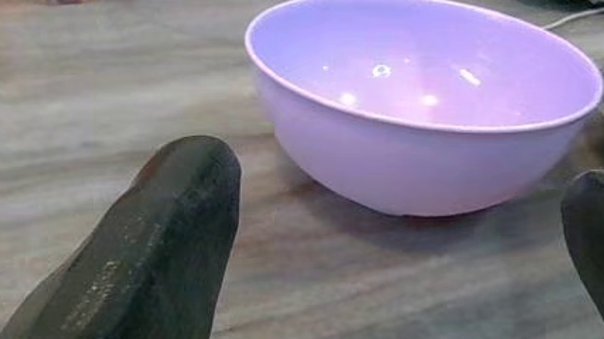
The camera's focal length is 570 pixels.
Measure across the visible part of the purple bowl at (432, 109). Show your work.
Physical size: about 11.2 cm
Endpoints: (257, 83), (579, 131)
Size in pixels = sqrt((579 - 257)^2 + (131 - 83)^2) = 326 px
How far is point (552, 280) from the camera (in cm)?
20.8
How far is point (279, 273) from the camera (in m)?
0.195
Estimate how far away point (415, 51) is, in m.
0.291
